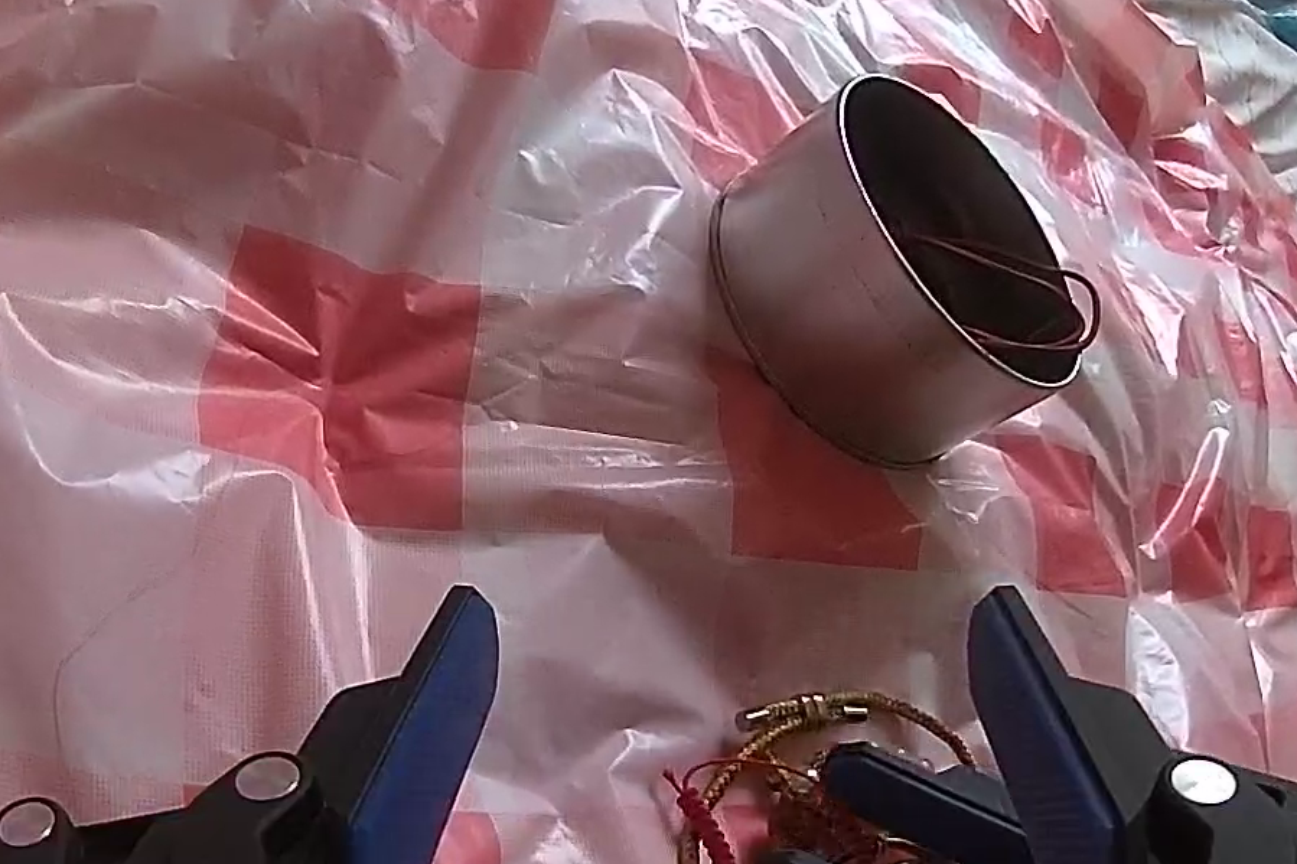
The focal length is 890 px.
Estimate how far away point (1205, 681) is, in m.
0.270
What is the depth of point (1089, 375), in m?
0.314
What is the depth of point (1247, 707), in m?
0.275
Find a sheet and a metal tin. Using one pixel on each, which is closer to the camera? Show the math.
Sheet: pixel (199, 0), depth: about 14.4 cm
Metal tin: pixel (857, 319), depth: about 20.0 cm
Compare the depths: 14.4 < 20.0
Closer: sheet
